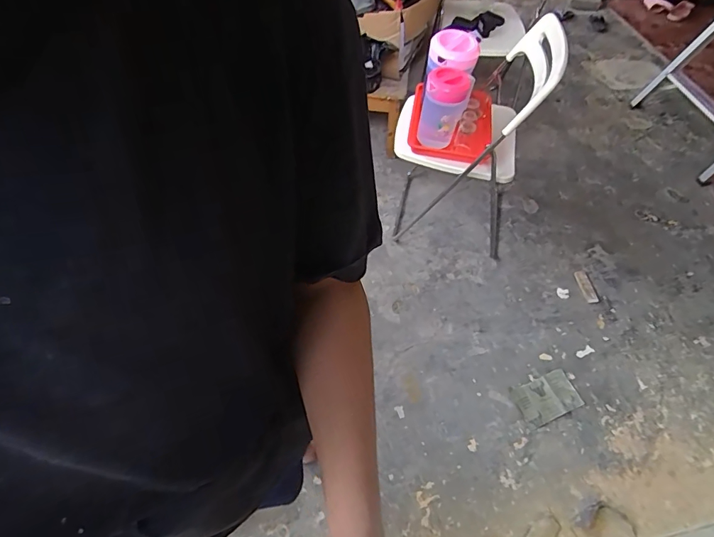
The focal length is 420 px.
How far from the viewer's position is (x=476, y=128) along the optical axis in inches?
56.75

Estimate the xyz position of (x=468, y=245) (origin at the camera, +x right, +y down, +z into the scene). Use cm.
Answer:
(47.6, -9.8, 177.8)

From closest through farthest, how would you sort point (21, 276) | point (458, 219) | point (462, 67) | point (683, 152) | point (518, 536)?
point (21, 276) < point (518, 536) < point (462, 67) < point (458, 219) < point (683, 152)

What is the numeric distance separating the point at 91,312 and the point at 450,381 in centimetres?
136.3

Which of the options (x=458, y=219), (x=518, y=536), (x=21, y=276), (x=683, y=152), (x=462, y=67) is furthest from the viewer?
(x=683, y=152)

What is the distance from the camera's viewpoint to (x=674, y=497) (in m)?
1.28

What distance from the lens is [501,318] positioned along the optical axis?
161.0 cm

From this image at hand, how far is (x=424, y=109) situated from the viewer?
4.318ft

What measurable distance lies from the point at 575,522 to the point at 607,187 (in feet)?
4.93

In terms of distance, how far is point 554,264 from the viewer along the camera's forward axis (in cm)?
172.7

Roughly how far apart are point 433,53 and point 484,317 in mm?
936

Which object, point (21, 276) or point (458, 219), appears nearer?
point (21, 276)

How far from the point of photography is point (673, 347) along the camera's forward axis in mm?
1603

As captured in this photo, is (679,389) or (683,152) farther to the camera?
(683,152)

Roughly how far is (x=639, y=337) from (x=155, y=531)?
5.777ft

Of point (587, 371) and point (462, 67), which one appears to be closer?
point (462, 67)

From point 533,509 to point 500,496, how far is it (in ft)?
0.31

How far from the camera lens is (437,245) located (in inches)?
69.55

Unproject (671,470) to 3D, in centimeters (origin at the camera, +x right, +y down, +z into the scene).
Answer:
(100.8, 64.6, 133.9)

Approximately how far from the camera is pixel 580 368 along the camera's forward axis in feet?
4.83

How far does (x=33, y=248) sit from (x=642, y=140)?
2620 mm

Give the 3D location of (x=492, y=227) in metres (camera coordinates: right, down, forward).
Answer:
(0.580, -0.175, 1.793)

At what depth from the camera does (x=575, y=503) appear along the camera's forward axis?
123.9 cm
